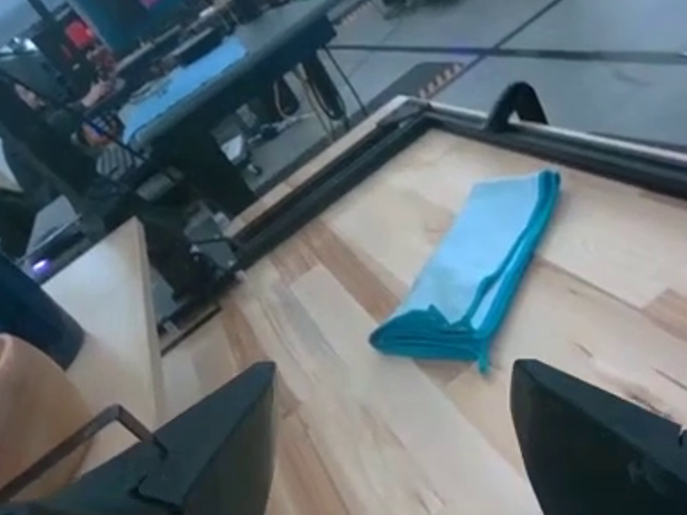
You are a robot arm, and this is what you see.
**Which is farther away in this picture, the surface at column 41, row 462 or the surface at column 73, row 363? Format: JSON**
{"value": "surface at column 73, row 363"}

**In this image, is the surface at column 270, row 231 over 100 cm away from the camera? Format: JSON**
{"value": false}

**How far off is the surface at column 499, row 276 from whoever took this picture? I need it in cm. Format: JSON**
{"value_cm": 45.2}

**Is the surface at column 288, row 283 at a shallower depth than the surface at column 254, row 425? Format: JSON**
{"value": false}

**Work out how far the surface at column 666, row 341 is from the camera's viewpoint. I need it in cm. Format: JSON**
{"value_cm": 34.4}

